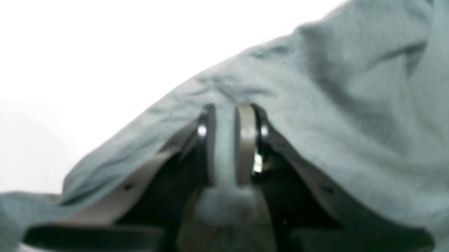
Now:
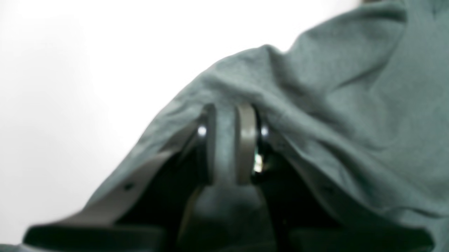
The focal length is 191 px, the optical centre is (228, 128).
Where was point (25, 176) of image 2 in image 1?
out of view
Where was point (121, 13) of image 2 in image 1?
out of view
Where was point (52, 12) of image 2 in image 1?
out of view
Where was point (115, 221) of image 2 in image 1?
on the gripper
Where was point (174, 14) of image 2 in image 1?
out of view
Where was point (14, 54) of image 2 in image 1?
out of view
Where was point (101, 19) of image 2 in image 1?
out of view
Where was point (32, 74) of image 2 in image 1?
out of view
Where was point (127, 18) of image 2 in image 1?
out of view
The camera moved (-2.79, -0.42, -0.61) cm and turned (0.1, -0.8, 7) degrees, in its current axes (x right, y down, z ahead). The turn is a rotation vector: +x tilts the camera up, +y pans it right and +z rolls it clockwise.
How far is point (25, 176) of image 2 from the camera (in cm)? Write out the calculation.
Same point in image 1: out of view, so can't triangulate
Estimated depth ≈ 13.5 cm
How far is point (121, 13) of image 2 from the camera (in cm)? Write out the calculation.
Same point in image 1: out of view, so can't triangulate
Estimated depth ≈ 11.8 cm
